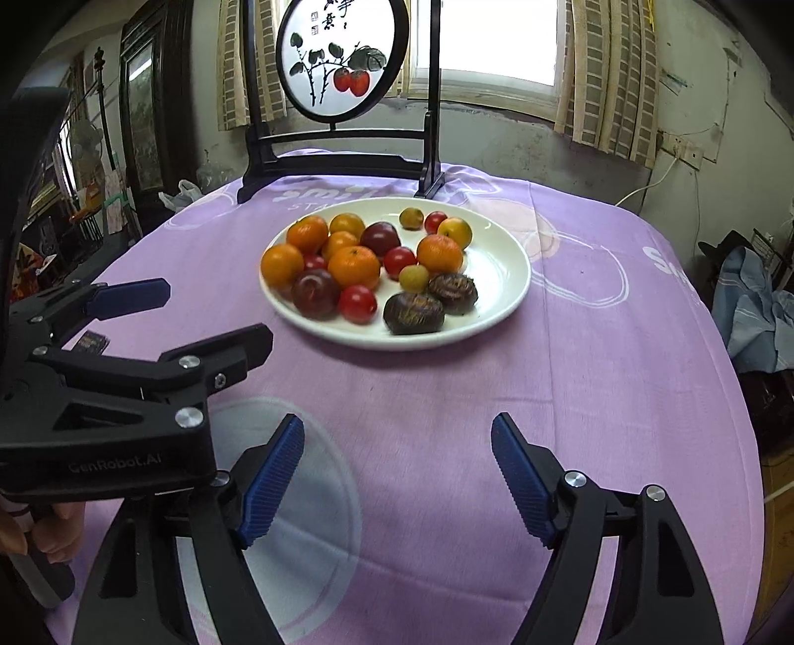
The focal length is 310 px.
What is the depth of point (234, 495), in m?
0.066
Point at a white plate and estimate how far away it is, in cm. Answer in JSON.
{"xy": [497, 263], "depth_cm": 29.6}
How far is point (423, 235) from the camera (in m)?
0.348
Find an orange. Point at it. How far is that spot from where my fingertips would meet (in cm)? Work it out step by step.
Where the fingertips would meet: at (401, 422), depth ~ 12.9 cm
Orange: at (354, 265), depth ~ 24.2 cm
Ahead = object depth - fingertip depth = 24.2 - 12.9 = 11.3 cm
Right of the fingertips ~ -3.7 cm
Down from the fingertips ~ -9.6 cm
Distance = sqrt(ahead**2 + right**2 + down**2) = sqrt(11.3**2 + (-3.7)**2 + (-9.6)**2) = 15.3 cm
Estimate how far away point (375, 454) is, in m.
0.176
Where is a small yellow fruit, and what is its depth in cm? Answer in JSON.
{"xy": [456, 229], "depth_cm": 30.0}
